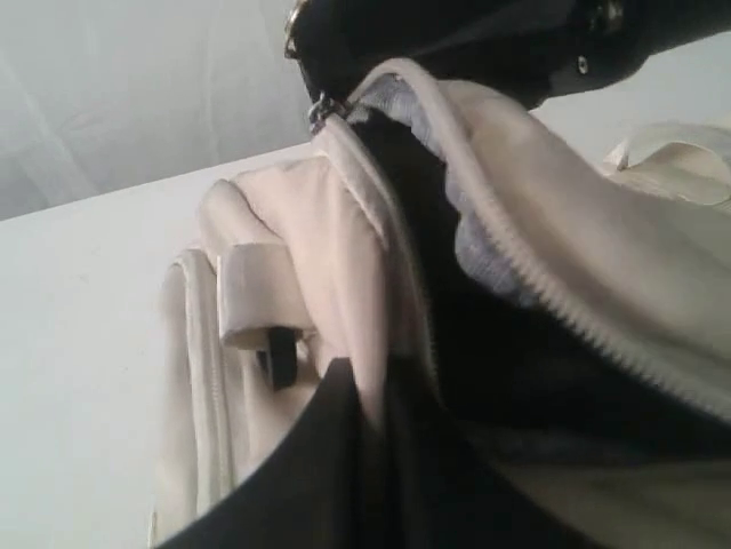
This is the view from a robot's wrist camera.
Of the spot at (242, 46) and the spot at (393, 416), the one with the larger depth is the spot at (242, 46).
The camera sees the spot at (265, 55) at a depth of 66.6 cm.
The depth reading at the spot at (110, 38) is 61.8 cm.
